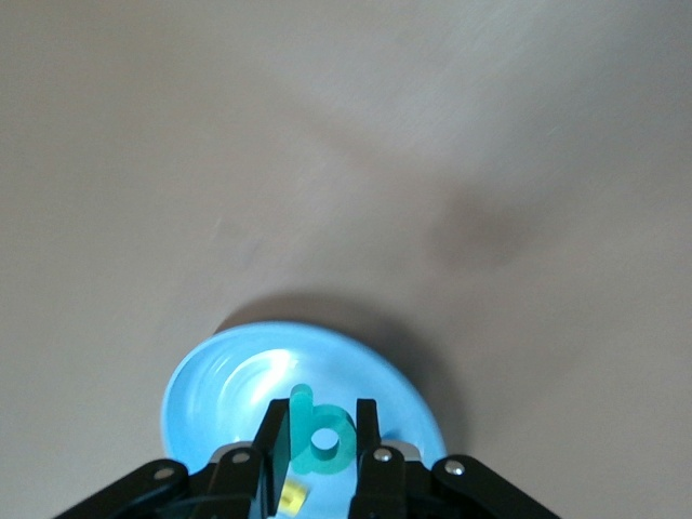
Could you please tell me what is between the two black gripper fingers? A teal-green letter-like piece
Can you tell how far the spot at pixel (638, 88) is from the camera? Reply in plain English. Looks like 19.2 cm.
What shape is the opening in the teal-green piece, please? Round
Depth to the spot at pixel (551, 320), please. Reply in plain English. It's roughly 23.3 cm from the lens.
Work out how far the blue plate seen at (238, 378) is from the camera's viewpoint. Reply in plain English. About 29.1 cm.
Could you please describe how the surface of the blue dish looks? It looks smooth and glossy, with a bright reflection of light on it.
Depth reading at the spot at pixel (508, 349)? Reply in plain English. 24.4 cm.
